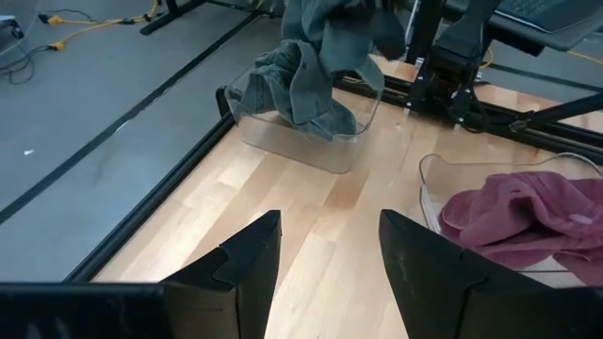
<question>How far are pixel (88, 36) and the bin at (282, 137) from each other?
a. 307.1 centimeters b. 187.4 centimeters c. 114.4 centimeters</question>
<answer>a</answer>
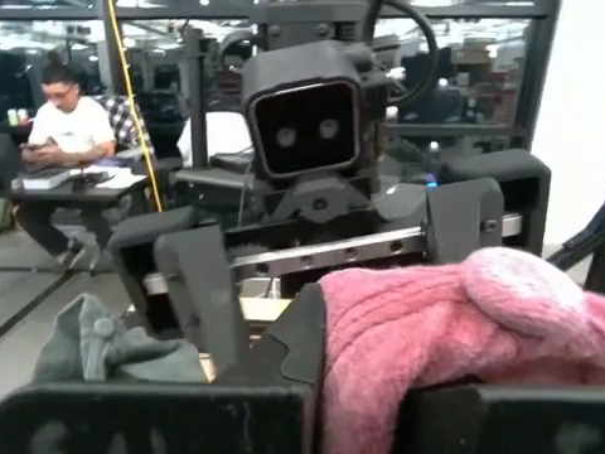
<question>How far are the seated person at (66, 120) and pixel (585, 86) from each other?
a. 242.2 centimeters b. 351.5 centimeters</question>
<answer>b</answer>
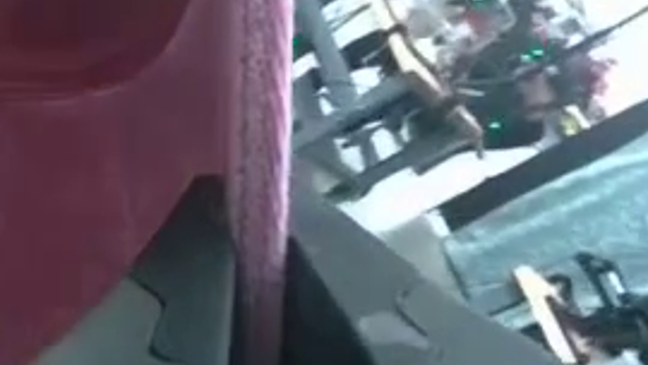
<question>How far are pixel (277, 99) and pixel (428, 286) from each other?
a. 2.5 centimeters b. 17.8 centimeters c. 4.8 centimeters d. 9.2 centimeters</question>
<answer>a</answer>
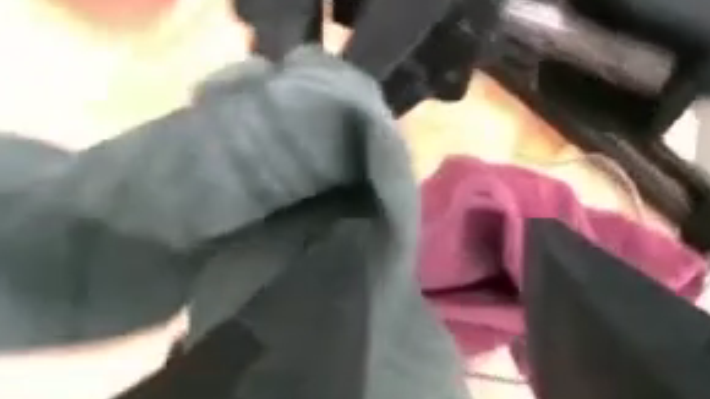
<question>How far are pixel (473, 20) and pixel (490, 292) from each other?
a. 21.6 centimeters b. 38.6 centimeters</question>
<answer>a</answer>
